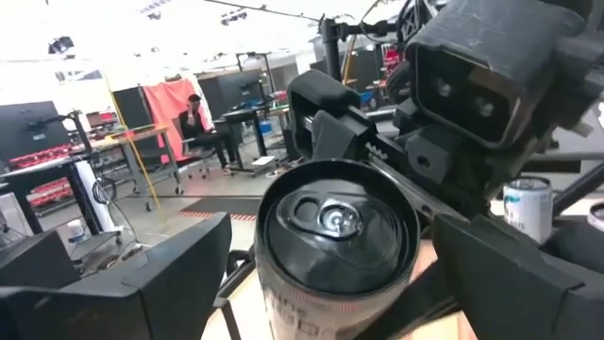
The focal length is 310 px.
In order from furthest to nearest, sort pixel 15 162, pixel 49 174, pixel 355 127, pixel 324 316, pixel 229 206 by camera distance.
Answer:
pixel 229 206
pixel 49 174
pixel 15 162
pixel 355 127
pixel 324 316

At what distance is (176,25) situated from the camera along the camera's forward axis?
473.6 cm

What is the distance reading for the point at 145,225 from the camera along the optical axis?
10.989 ft

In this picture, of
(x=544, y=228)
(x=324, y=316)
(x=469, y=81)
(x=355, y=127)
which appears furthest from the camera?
(x=544, y=228)

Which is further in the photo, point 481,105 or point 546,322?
point 481,105

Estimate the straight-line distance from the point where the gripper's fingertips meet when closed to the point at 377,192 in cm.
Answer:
2.0

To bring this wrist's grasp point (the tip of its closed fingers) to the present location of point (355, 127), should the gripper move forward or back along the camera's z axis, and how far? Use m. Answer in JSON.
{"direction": "forward", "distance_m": 0.051}

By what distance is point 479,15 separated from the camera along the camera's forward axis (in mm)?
113

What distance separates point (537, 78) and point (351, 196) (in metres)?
0.073

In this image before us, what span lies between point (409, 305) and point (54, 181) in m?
3.720

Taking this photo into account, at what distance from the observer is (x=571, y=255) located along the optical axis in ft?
0.355

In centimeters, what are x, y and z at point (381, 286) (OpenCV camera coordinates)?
(2.2, 3.3, 8.8)

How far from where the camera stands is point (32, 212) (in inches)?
101.54

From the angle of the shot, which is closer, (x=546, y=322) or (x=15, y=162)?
(x=546, y=322)

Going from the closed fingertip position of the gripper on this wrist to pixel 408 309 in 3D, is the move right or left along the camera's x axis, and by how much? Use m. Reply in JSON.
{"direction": "right", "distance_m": 0.028}

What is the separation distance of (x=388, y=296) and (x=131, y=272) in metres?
0.066

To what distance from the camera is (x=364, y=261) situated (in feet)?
0.305

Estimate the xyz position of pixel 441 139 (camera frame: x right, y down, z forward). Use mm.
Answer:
(63, -15, 140)

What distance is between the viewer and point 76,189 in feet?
9.587

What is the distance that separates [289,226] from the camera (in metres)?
0.101

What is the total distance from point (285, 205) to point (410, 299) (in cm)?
5.9

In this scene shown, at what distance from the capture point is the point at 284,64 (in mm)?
5126

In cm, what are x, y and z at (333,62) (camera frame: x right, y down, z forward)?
(10.2, -38.8, 107.7)

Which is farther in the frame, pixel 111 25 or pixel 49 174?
pixel 111 25

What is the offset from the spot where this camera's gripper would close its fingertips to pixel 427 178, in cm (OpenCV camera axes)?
(5.0, -1.7, 3.8)

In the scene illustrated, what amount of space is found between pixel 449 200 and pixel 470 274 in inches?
2.66
